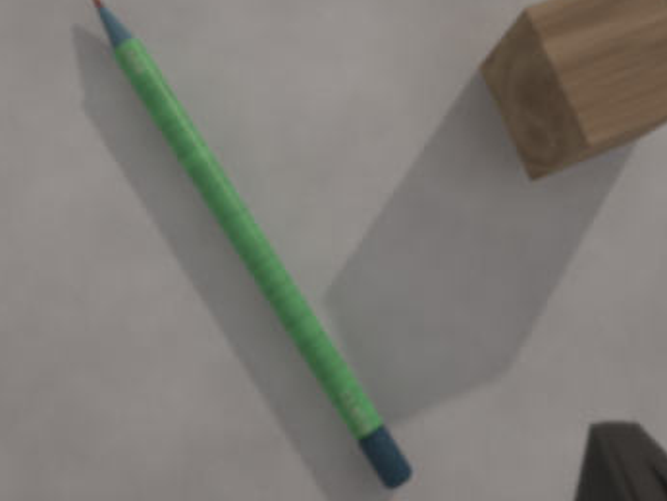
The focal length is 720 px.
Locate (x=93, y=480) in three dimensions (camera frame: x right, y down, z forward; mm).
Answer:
(-55, 52, 167)

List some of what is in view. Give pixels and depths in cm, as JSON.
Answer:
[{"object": "pen", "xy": [257, 255], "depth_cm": 17.0}, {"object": "cube", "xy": [594, 72], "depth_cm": 15.7}]

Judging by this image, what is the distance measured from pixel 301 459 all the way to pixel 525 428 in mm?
56

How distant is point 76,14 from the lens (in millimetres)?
182

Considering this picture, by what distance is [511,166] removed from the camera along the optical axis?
7.43 inches

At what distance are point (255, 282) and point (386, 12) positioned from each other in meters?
0.080

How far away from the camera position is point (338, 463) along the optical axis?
173 millimetres

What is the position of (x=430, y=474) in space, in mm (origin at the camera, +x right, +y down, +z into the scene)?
(24, 54, 175)

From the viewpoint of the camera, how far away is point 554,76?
0.158m

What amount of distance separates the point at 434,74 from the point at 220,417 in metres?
0.103

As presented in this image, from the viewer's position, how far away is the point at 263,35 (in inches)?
7.33

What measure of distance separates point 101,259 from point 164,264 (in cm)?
1.5

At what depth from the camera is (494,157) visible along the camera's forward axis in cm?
18.8

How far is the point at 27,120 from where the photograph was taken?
0.177 metres

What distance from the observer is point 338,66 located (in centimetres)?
18.7
